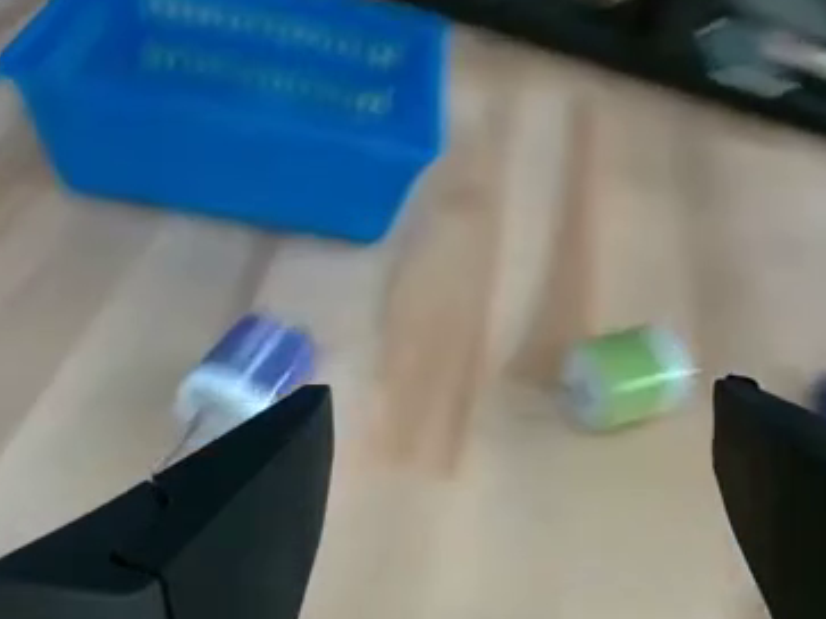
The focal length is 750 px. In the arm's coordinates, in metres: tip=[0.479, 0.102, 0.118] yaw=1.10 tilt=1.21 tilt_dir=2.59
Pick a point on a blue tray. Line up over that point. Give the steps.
Blue tray: at (233, 89)
Where the gripper would land: below the picture
Offset right in the picture ≈ -0.107 m
Offset up in the picture ≈ 0.262 m
Picture right, in the arm's axes = (cos(yaw), sin(yaw)) = (cos(1.10), sin(1.10)) = (0.454, 0.891)
Picture up, in the arm's axes = (-sin(yaw), cos(yaw)) = (-0.891, 0.454)
Move = offset right * picture right + offset up * picture up = -0.107 * (0.454, 0.891) + 0.262 * (-0.891, 0.454) = (-0.282, 0.024) m
New position = tip + move = (0.479, 0.102) + (-0.282, 0.024) = (0.197, 0.126) m
Distance to move = sqrt((-0.282)^2 + 0.024^2) = 0.283 m
Lined up before the move (within 0.02 m)? 0.283 >= 0.02, so no
